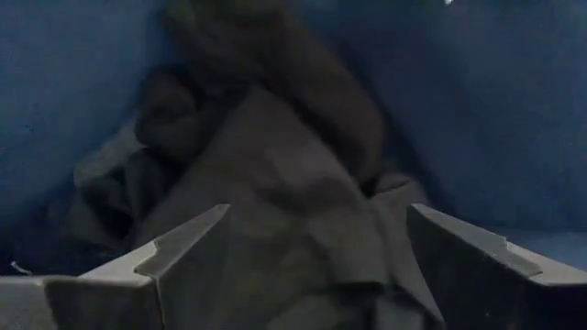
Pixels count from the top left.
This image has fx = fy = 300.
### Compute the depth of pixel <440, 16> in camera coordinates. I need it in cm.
20.0 cm.

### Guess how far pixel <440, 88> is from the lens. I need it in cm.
22.8 cm.

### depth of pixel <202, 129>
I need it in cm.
20.9 cm.

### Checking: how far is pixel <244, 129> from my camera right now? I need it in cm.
19.1 cm.

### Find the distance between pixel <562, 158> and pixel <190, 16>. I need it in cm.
25.6 cm.

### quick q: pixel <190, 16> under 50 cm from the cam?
Yes.

